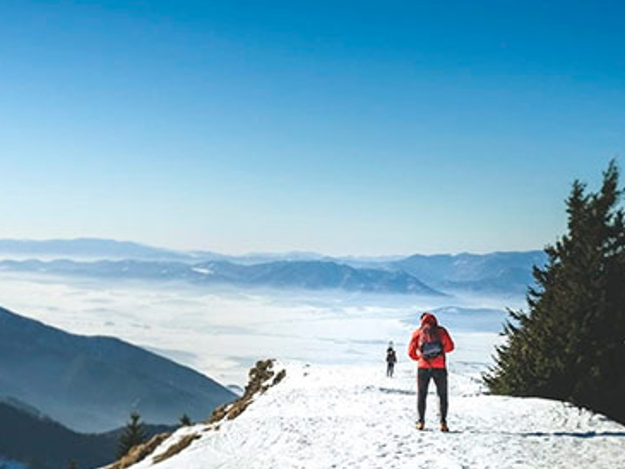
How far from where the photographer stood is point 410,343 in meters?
16.1

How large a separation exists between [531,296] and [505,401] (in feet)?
43.5

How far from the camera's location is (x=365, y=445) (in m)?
15.3

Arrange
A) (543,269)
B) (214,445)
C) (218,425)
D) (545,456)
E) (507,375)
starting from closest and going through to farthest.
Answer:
(545,456) < (214,445) < (218,425) < (507,375) < (543,269)

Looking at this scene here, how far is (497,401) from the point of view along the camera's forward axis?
21.9 metres

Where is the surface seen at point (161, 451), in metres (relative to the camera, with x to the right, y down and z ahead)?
(-5.24, 7.54, 21.77)

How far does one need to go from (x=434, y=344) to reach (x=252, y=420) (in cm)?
892

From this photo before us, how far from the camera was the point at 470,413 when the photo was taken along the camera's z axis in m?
19.5

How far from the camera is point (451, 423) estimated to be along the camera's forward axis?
58.3 feet

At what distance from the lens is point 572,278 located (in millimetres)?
27838

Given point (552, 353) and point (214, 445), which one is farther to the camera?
point (552, 353)

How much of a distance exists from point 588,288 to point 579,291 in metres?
0.73

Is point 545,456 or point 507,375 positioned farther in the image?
point 507,375

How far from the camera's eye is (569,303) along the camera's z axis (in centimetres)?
2637

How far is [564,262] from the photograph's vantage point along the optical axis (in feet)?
101

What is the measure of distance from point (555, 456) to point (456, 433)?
10.6 feet

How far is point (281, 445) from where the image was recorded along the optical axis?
16.8m

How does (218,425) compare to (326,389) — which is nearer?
(218,425)

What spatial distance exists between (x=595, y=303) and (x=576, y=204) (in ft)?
33.3

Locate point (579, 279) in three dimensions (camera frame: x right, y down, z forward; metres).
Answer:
(11.17, 1.96, 27.40)

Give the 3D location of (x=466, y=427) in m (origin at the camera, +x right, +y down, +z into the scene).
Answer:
(4.12, 5.19, 17.13)

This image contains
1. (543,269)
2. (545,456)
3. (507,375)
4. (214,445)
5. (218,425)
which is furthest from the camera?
(543,269)

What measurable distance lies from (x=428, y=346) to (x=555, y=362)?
11905 mm
